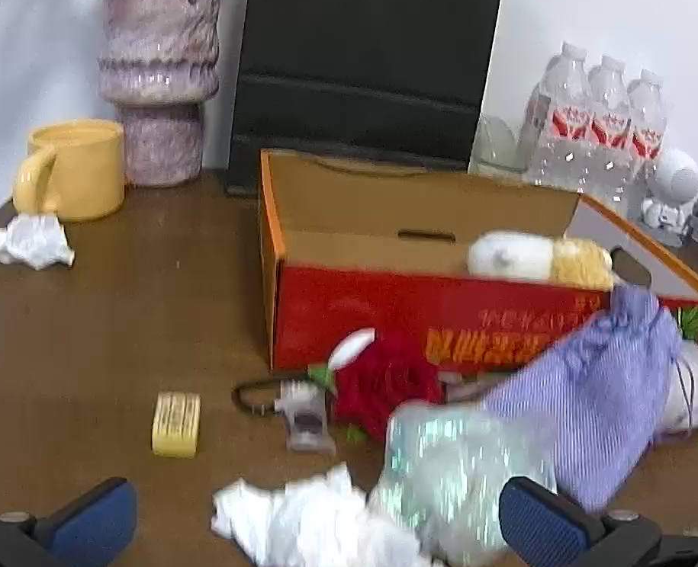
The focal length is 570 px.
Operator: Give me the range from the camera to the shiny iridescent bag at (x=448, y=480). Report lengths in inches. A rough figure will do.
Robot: I'd estimate 8 in.
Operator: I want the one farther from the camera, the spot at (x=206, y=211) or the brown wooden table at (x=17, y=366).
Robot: The spot at (x=206, y=211) lies farther out.
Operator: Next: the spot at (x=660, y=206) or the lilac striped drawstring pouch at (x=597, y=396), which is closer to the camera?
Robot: The lilac striped drawstring pouch at (x=597, y=396) is closer to the camera.
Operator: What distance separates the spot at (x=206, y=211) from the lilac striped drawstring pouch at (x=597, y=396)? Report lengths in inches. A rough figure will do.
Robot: Looks like 15 in.
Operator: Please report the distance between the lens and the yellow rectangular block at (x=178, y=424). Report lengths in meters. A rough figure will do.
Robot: 0.26 m from the camera.
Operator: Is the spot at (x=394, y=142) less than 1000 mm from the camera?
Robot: yes
